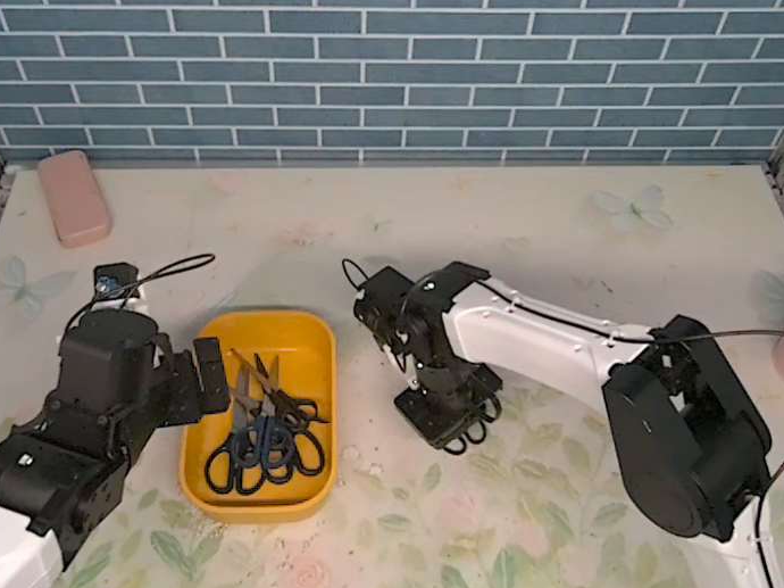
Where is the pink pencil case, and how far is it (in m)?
(76, 201), 1.169 m
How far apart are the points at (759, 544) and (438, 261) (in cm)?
57.9
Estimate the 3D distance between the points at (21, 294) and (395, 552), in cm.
58.3
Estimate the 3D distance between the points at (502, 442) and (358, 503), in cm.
18.0
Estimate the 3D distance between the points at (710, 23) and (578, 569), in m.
0.700
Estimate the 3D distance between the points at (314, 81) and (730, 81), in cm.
57.8
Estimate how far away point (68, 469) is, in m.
0.552
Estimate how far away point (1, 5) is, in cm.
106.7
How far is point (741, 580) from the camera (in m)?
0.597
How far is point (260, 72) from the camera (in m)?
1.145
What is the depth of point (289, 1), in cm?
105.9
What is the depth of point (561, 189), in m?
1.223
